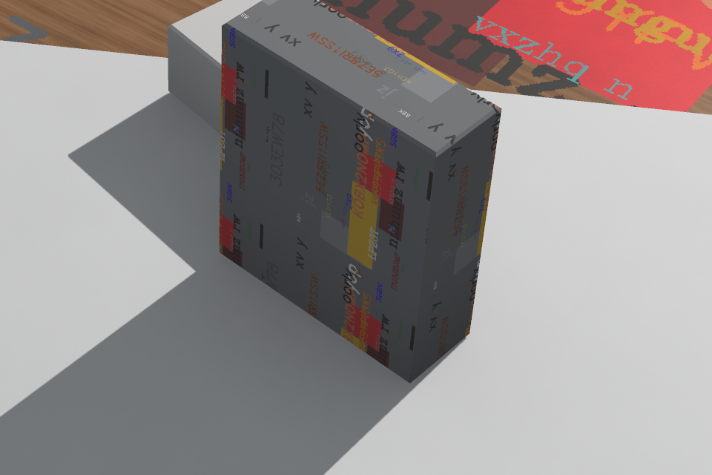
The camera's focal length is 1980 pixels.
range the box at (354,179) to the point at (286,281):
6 cm
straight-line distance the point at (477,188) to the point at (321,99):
5 cm
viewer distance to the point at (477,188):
50 cm
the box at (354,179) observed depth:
50 cm
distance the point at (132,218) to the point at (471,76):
13 cm
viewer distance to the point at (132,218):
58 cm
